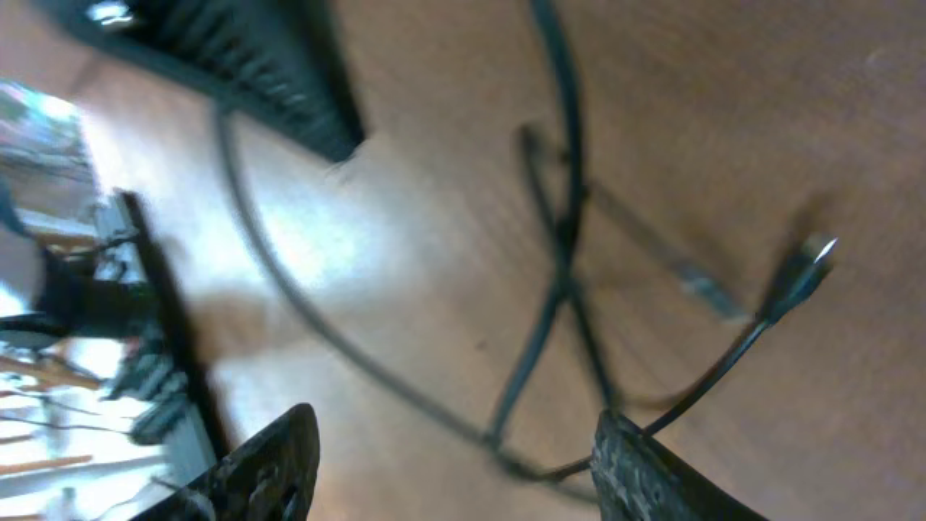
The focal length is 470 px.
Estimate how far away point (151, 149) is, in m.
0.631
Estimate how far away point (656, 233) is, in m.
0.289
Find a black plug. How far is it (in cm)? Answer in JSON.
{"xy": [805, 267], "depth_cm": 24.8}
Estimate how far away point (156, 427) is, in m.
0.460
